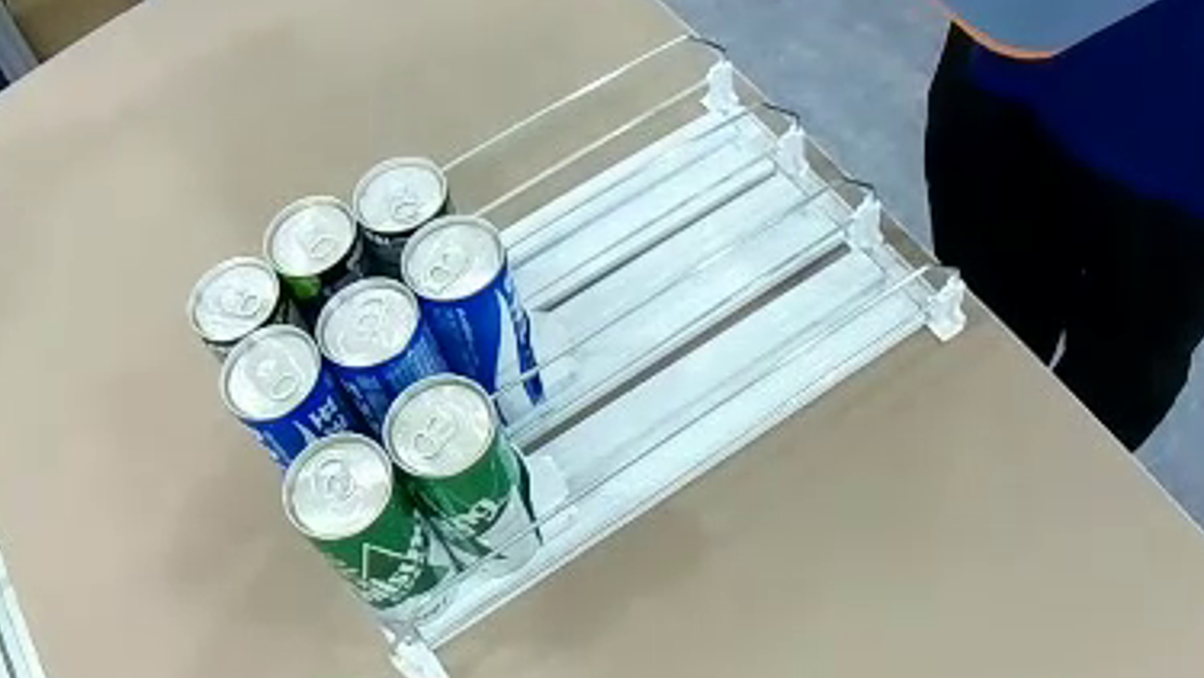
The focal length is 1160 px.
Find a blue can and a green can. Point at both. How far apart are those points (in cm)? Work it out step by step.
Blue can: pixel (457, 261), depth: about 55.4 cm
Green can: pixel (470, 483), depth: about 51.3 cm
Gap across the image: about 10.6 cm
Depth gap = 55.4 - 51.3 = 4.1 cm
Straight-line distance = sqrt(gap across the image^2 + depth gap^2) = sqrt(10.6^2 + 4.1^2) = 11.4 cm
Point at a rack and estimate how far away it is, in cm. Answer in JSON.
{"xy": [704, 284], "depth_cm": 69.9}
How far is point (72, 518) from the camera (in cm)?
65.7
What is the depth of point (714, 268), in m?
0.704
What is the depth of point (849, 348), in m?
0.670
